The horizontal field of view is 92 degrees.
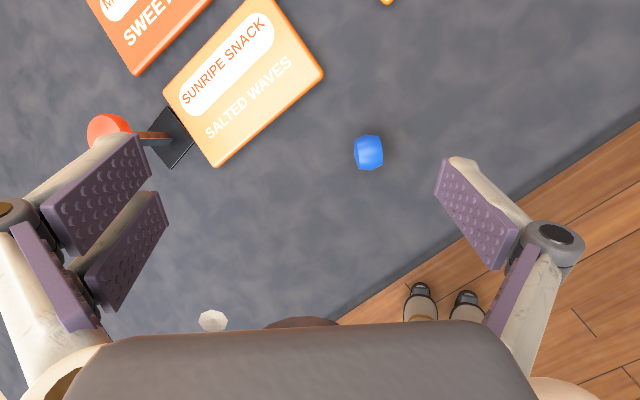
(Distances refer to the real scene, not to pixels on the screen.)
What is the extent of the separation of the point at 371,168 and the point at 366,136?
3.8 cm

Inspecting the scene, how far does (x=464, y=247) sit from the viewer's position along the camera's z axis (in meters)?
1.136

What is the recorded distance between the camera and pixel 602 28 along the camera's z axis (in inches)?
12.18

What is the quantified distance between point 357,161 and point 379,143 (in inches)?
1.31

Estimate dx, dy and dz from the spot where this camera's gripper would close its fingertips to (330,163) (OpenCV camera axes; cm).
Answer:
(2.3, -4.0, 28.2)

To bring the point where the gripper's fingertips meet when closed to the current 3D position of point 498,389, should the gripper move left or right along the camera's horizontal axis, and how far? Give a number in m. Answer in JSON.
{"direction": "right", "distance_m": 0.020}

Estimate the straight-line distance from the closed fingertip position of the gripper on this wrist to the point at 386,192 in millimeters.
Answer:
285

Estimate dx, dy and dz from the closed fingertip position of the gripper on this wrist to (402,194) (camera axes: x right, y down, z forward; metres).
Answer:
(0.115, 0.002, 0.264)

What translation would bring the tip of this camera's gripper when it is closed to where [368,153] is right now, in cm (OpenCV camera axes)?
(6.5, -4.5, 22.4)

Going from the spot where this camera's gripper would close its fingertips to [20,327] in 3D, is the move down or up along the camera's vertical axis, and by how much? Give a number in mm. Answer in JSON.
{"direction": "down", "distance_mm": 31}

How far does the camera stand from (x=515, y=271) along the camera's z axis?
0.078 metres

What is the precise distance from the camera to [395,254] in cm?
41.4

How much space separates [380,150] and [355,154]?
0.031m

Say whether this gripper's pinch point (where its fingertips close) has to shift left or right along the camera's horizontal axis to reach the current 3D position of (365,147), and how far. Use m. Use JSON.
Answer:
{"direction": "right", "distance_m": 0.061}

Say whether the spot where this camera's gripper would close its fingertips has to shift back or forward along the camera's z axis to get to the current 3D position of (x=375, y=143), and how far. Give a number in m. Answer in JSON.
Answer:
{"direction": "forward", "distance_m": 0.226}

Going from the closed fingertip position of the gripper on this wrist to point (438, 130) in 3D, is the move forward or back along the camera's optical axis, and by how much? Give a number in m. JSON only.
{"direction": "forward", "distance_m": 0.237}

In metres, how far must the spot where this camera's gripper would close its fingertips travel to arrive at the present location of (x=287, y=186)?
0.309

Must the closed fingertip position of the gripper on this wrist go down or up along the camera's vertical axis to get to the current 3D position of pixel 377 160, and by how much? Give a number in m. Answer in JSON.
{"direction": "up", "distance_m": 0.037}

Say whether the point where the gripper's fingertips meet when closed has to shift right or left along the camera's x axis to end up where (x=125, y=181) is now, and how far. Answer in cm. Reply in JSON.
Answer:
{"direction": "left", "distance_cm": 5.9}

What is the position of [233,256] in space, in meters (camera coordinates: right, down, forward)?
(-0.137, 0.090, 0.487)
